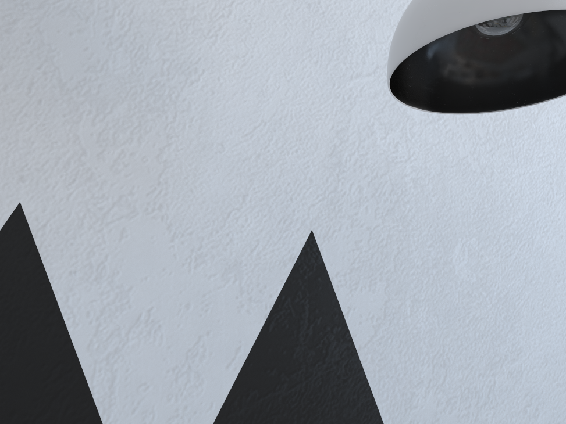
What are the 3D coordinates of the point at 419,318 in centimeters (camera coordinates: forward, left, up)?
(65, -17, -14)

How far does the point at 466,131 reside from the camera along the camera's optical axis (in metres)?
0.72

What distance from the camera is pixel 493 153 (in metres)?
0.73

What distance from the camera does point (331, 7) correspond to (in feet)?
2.25

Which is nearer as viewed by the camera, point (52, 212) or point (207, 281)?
point (52, 212)

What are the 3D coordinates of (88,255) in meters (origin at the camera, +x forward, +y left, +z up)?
(0.54, 0.20, -0.05)

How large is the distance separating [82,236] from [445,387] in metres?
0.47

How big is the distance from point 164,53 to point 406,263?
392 mm

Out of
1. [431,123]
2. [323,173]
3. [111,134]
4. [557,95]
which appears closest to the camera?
[557,95]

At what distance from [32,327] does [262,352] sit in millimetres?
240

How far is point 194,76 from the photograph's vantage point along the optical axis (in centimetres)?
61

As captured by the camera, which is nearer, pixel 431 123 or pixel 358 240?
pixel 358 240

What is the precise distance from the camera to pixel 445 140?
0.71 meters

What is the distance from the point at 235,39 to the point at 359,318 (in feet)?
1.22

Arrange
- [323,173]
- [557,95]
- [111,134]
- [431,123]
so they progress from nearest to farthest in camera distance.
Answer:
[557,95]
[111,134]
[323,173]
[431,123]

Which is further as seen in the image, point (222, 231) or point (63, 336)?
point (222, 231)

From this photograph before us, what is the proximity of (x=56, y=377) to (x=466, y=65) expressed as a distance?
20.8 inches

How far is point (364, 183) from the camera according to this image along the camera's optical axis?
0.66m

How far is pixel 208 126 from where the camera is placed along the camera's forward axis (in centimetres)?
60

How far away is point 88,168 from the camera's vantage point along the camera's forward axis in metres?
0.55

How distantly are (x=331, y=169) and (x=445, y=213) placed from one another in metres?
0.17

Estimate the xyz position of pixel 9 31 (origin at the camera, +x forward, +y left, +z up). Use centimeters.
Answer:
(55, 29, 19)

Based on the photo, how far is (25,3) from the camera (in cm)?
56
